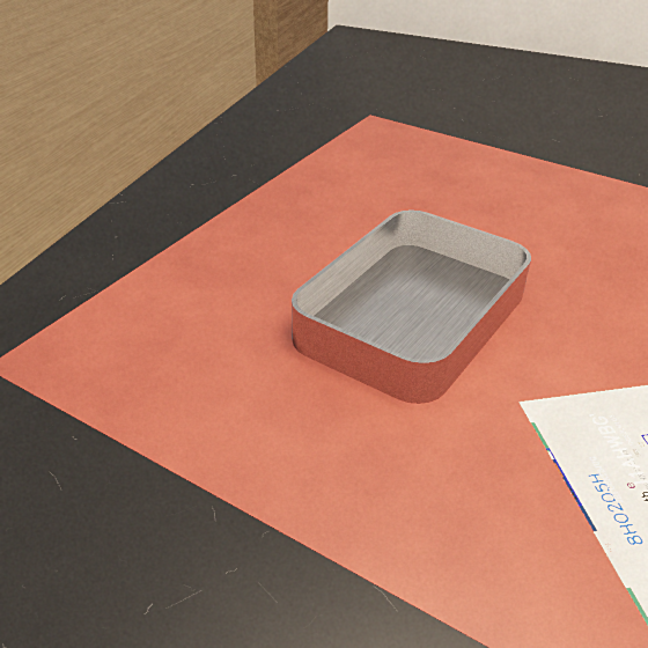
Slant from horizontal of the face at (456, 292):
0 deg
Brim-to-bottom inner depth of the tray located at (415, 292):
3 centimetres
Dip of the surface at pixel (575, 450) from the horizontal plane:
0 deg
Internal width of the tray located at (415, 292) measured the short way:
10 centimetres
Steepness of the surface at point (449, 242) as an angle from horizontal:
90 deg
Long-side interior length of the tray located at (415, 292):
14 centimetres
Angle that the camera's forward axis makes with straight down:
52 deg
